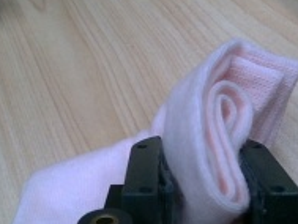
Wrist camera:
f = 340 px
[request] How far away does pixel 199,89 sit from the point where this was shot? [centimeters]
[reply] 8.9 cm
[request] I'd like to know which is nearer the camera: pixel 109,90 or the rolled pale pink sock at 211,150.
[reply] The rolled pale pink sock at 211,150
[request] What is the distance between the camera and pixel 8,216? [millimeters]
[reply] 128 mm
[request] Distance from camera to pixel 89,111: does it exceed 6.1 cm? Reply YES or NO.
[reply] YES
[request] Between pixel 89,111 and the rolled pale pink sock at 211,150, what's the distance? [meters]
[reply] 0.078 m
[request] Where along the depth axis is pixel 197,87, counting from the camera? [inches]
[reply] 3.5 in
